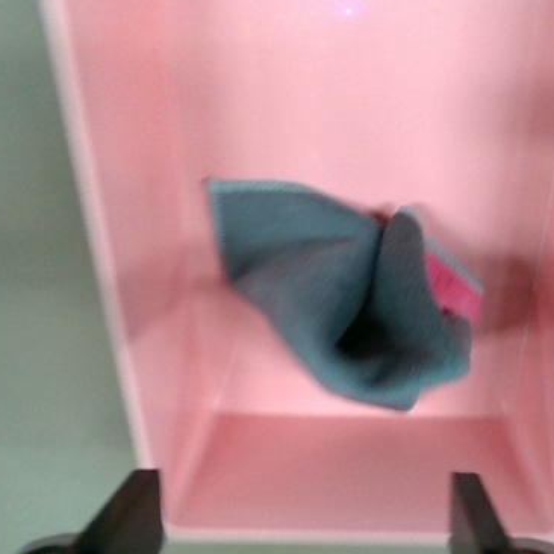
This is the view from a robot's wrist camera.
Which direction and how far sideways to align the fingertips with the bin located at (99, 218)? Answer in inches.
Close to 3.9 inches left.

how much sideways and how much vertical for the gripper to target the cloth located at (344, 303)
Answer in inches.
Needs 0.4 inches right and 1.1 inches up to point at the cloth located at (344, 303).

Could you estimate how far the cloth located at (344, 303) is from the camera? Answer in inches.
Roughly 12.6 inches.

How much should the hand move up or down, in its own frame, to line up with the bin located at (99, 218)? Answer in inches.
Offset is 3.0 inches up.

